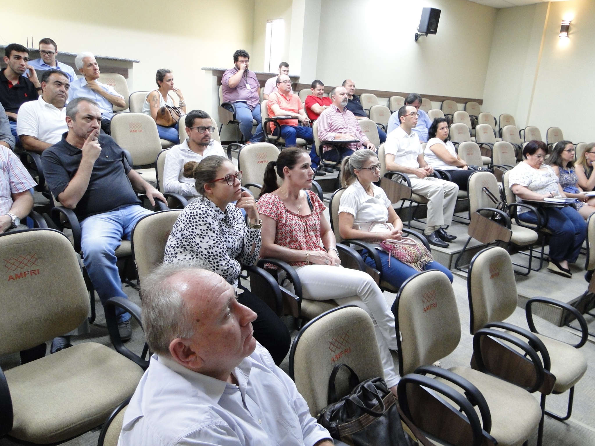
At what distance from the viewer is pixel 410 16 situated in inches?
296

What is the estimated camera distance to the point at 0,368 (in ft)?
3.90

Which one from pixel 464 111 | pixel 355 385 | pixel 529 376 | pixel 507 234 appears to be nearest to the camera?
pixel 355 385

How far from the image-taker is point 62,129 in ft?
10.2

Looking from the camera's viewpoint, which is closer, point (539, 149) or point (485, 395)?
point (485, 395)

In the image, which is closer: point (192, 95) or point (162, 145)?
point (162, 145)

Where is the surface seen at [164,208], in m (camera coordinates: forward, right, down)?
(2.65, -0.82, -0.09)

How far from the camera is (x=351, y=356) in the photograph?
4.86ft

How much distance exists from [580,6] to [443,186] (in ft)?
20.9

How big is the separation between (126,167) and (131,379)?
63.9 inches

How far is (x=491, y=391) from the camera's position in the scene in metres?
1.74

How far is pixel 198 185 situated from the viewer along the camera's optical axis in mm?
1941

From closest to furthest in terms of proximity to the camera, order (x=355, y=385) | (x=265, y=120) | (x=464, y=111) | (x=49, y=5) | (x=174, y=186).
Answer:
1. (x=355, y=385)
2. (x=174, y=186)
3. (x=265, y=120)
4. (x=49, y=5)
5. (x=464, y=111)

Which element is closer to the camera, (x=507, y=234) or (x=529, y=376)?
(x=529, y=376)

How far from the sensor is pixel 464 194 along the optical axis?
438 centimetres

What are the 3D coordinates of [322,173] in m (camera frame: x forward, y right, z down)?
(4.83, 0.27, -0.56)

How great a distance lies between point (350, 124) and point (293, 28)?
7.98 ft

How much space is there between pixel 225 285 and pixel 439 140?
4139mm

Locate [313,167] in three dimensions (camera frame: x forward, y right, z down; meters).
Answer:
(4.93, 0.18, -0.64)

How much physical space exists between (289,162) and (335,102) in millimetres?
2662

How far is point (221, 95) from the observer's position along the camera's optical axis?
18.3ft

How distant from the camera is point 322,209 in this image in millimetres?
2557

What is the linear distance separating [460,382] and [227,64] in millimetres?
7269
